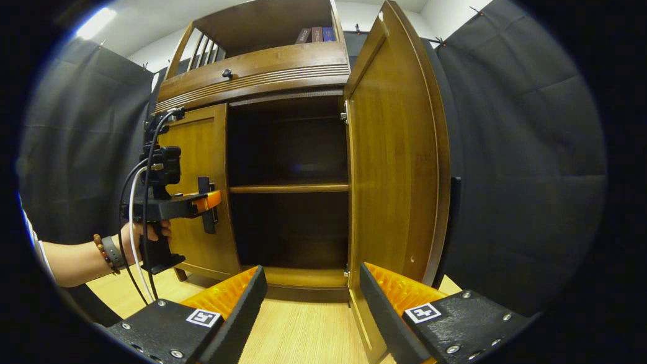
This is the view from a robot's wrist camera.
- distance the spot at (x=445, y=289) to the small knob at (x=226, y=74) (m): 0.921
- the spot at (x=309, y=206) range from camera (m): 0.771
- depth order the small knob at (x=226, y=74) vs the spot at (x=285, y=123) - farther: spot at (x=285, y=123)
